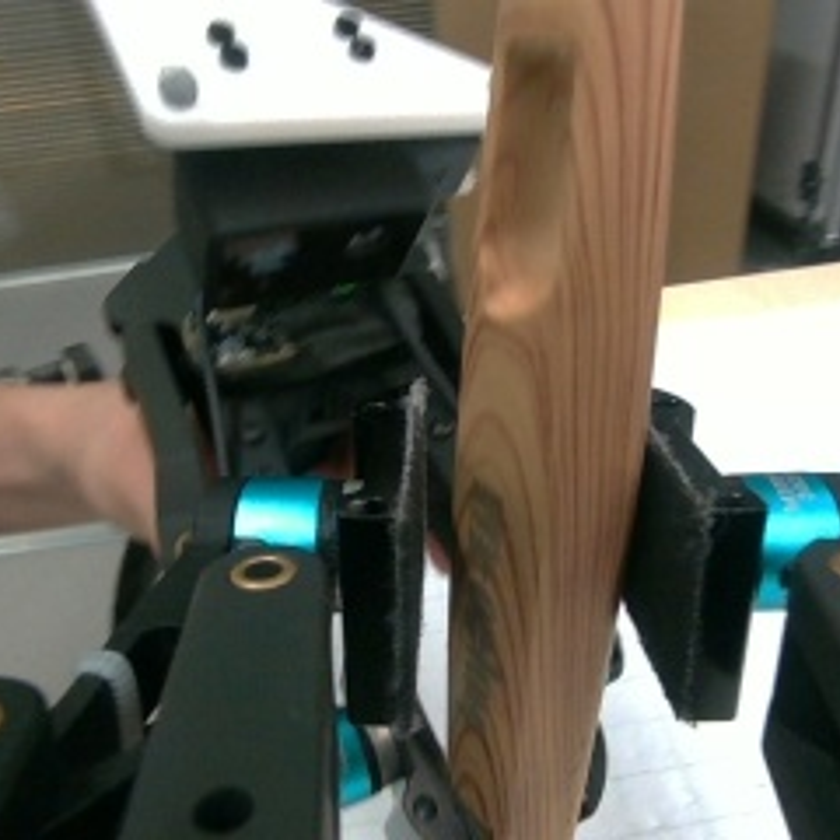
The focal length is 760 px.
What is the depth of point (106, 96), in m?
2.34
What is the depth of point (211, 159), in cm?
12.9
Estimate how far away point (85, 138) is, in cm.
239.2
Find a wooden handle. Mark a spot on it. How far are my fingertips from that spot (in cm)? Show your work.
Where the fingertips would meet: at (498, 463), depth ≈ 11.2 cm
Wooden handle: at (579, 148), depth ≈ 7.0 cm
Ahead = object depth − fingertip depth = 7.0 − 11.2 = -4.2 cm
Right of the fingertips ≈ 0.4 cm
Down from the fingertips ≈ -3.2 cm
Straight-line distance = √(ahead² + right² + down²) = √((-4.2)² + 0.4² + (-3.2)²) = 5.3 cm
